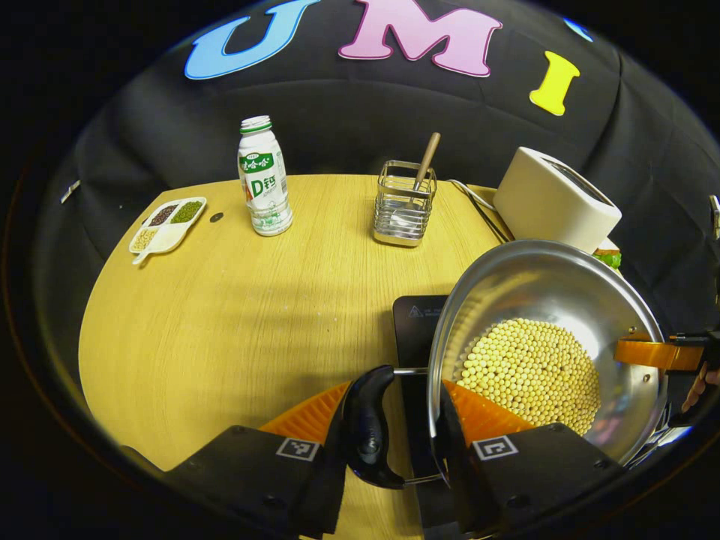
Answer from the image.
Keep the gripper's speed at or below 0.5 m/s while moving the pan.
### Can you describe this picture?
A gripper holds the black handle of a tilted metal pan of yellow beans over a wooden table, with a bottle, a wire basket, a white toaster-like appliance and a small divided dish behind it.

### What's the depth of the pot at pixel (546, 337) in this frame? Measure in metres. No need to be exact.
Measured from the camera, the pot at pixel (546, 337) is 0.18 metres away.

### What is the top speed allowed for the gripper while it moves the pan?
0.5 m/s

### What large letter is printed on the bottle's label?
A green letter D

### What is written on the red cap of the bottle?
The bottle's cap isn't red; it is white with a green band.

